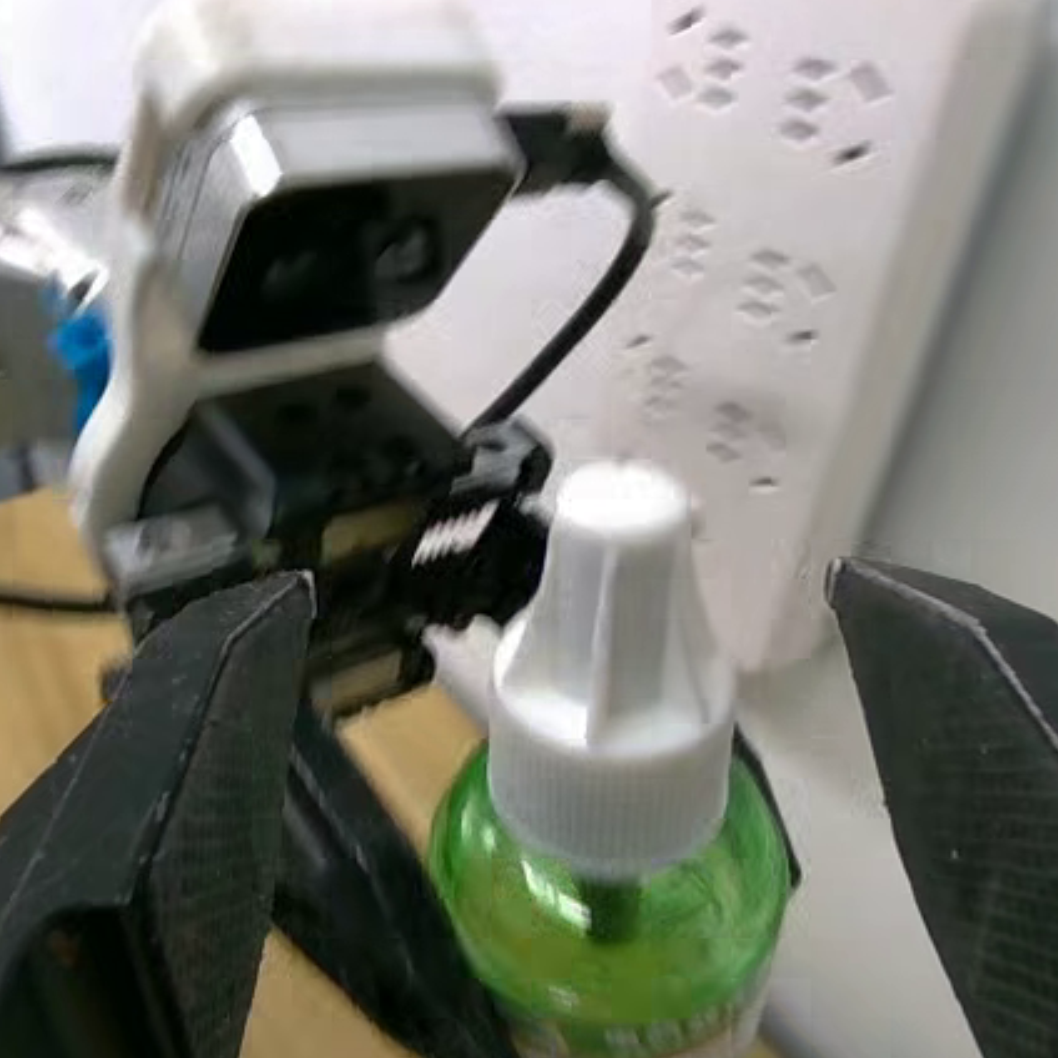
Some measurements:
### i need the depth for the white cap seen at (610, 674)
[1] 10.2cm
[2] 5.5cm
[1]

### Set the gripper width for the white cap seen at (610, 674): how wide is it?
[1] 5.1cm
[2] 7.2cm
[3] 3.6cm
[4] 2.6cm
[4]

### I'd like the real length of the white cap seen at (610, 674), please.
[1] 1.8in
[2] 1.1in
[1]

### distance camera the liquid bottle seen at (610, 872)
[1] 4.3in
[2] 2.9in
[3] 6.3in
[1]

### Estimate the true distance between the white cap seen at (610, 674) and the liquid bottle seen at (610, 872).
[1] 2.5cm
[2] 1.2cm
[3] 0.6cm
[1]

